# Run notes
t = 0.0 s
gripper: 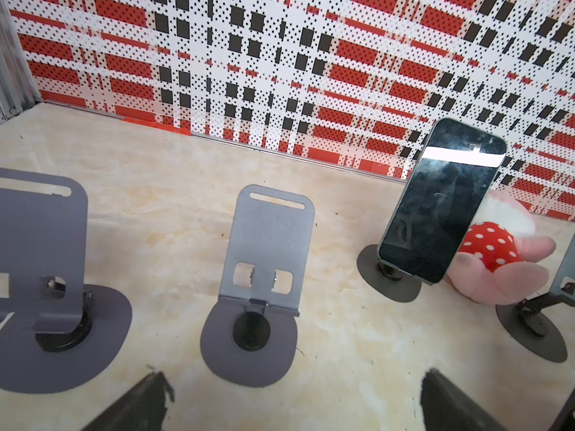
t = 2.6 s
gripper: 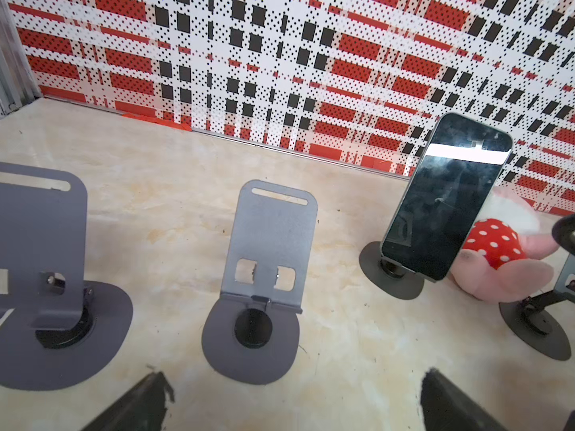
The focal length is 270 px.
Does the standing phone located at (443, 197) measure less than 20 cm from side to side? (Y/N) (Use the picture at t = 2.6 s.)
Y

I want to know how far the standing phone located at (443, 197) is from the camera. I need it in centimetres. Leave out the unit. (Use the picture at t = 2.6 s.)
26.6

